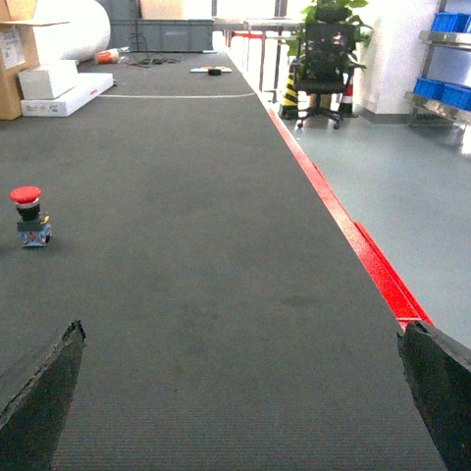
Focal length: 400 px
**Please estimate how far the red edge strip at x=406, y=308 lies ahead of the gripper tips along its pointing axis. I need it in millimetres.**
275 mm

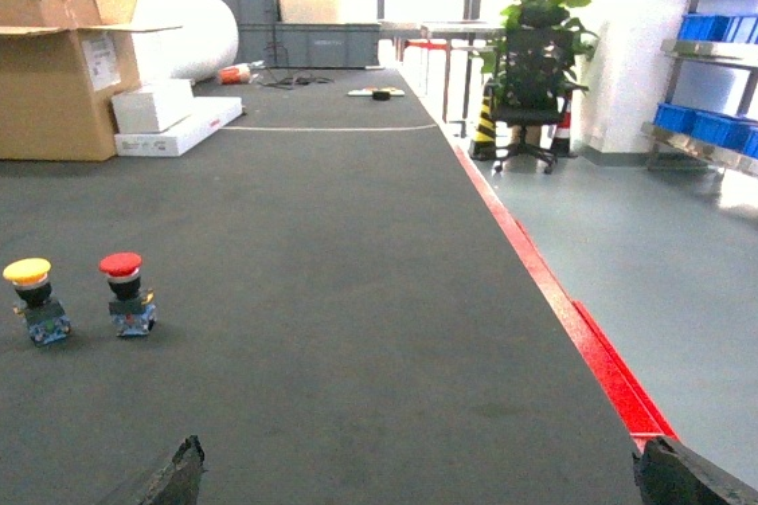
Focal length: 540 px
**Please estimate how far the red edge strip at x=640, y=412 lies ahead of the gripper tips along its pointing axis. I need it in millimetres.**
284 mm

